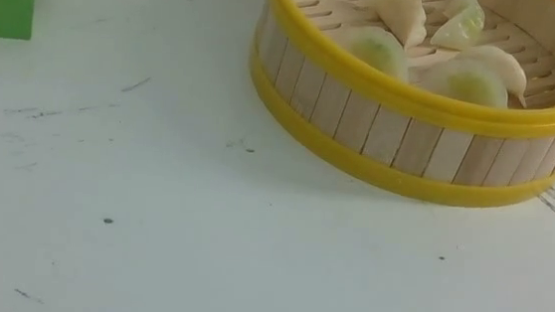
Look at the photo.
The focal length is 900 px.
### Depth to the steamer at x=433, y=113, please. Reply in plain English.
48.4 centimetres from the camera.

### Who is nearer to the camera, the spot at pixel x=320, y=300 or the spot at pixel x=358, y=181? Reply in plain English.
Should be the spot at pixel x=320, y=300.

### What's the depth of the spot at pixel x=465, y=8 in this frame? Reply in plain English.
About 61.7 centimetres from the camera.

